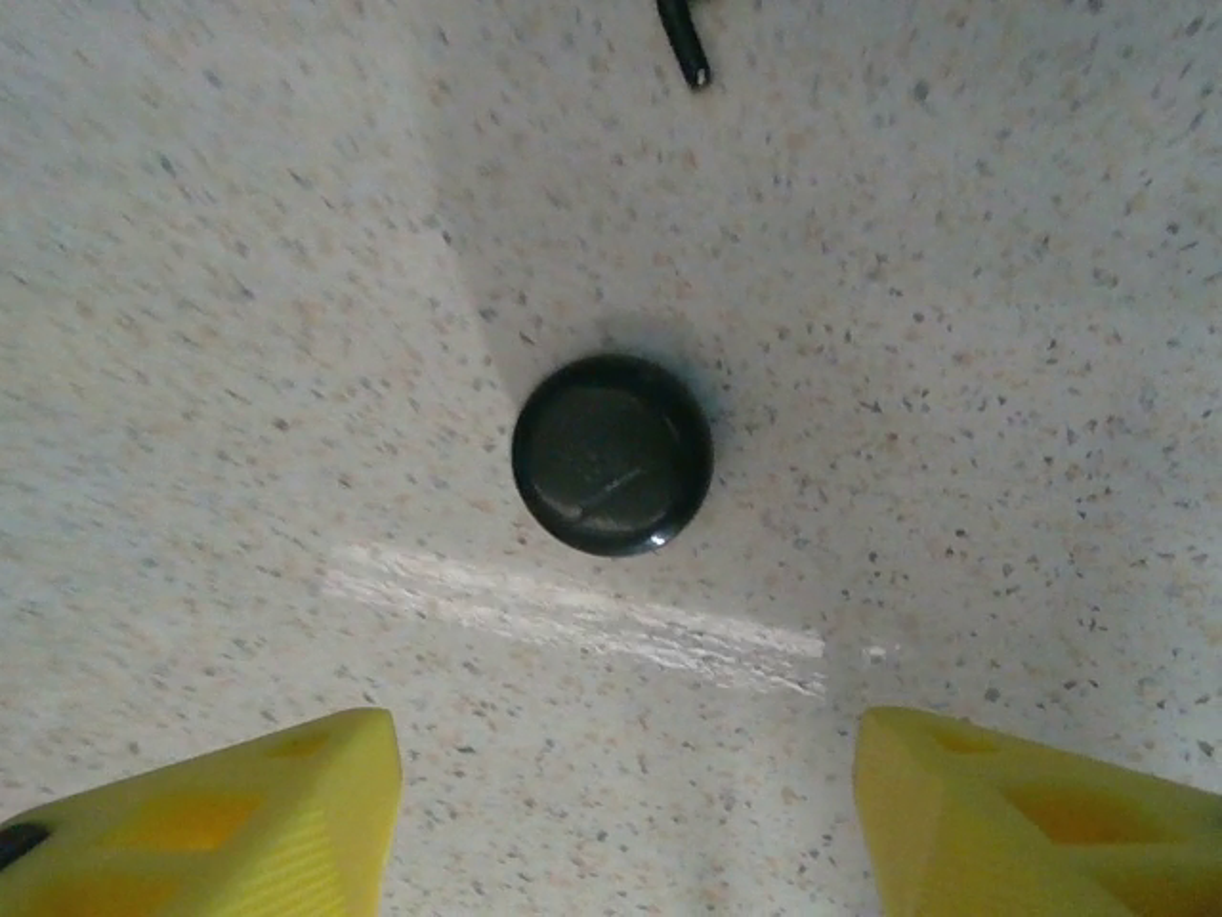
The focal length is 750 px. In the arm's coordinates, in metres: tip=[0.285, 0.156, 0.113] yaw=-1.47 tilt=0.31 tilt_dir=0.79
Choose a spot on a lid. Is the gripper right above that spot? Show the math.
Lid: pixel (613, 444)
Going straight down, the gripper lands at: (702, 513)
Offset right in the picture ≈ -0.019 m
Offset up in the picture ≈ 0.021 m
Picture right, in the arm's axes = (cos(yaw), sin(yaw)) = (cos(-1.47), sin(-1.47)) = (0.101, -0.995)
Picture up, in the arm's axes = (-sin(yaw), cos(yaw)) = (0.995, 0.101)
Move = offset right × picture right + offset up × picture up = -0.019 × (0.101, -0.995) + 0.021 × (0.995, 0.101) = (0.019, 0.021) m
Goal = tip + move = (0.285, 0.156) + (0.019, 0.021) = (0.304, 0.177) m
Length of the move = √(0.019² + 0.021²) = 0.028 m
Lined up (within 0.02 m)? 0.028 ≥ 0.02, so no
